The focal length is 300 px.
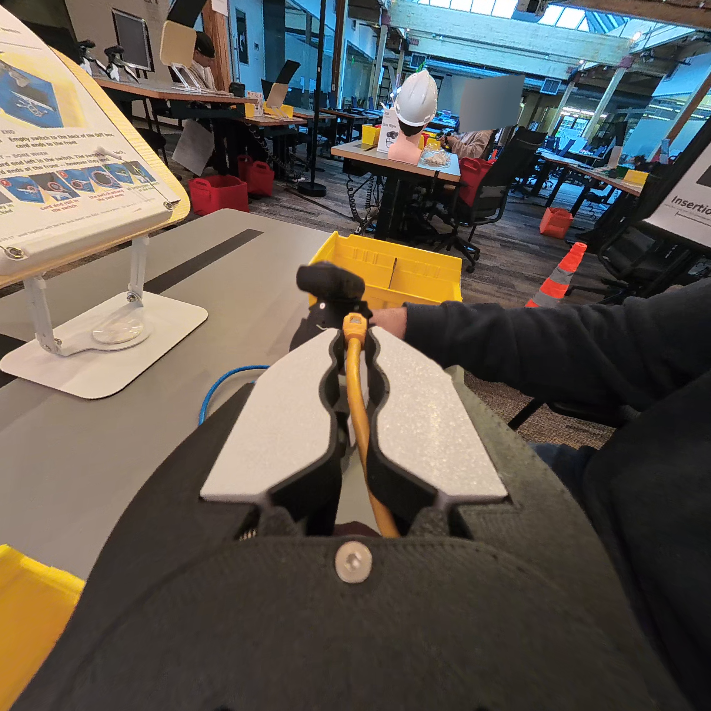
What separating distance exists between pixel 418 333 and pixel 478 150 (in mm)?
2812

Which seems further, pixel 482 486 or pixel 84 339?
pixel 84 339

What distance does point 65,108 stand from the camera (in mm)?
362

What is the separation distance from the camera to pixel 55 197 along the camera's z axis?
321 millimetres

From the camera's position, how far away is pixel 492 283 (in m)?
2.56

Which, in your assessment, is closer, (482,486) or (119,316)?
(482,486)

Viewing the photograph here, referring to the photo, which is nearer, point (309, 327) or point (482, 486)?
point (482, 486)

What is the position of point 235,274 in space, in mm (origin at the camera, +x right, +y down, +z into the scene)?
(-262, -178, 652)

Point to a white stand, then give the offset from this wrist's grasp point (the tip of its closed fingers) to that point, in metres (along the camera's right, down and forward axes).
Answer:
(104,346), offset (-0.360, -0.003, 0.284)

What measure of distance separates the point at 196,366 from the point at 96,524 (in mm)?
213

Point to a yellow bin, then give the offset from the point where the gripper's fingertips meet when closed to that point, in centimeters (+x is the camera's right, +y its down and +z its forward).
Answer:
[388, 269], offset (7.3, -18.1, 51.9)

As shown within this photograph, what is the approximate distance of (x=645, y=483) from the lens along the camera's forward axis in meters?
0.29

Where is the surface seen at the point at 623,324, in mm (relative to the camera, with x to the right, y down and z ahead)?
(317, -37, 353)

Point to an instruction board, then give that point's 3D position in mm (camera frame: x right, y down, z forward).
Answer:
[73,161], at (-331, -227, 350)

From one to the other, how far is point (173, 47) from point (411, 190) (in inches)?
76.38

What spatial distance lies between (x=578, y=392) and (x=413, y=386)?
39.4cm

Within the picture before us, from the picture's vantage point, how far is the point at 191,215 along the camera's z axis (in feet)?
8.77

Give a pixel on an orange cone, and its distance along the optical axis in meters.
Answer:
[558, 275], 1.322 meters

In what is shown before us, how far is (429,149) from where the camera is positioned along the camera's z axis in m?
1.93

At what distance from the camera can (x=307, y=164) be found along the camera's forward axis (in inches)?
183.00

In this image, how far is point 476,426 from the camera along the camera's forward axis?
0.258ft

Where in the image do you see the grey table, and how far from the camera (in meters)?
[115, 442], 0.334 meters
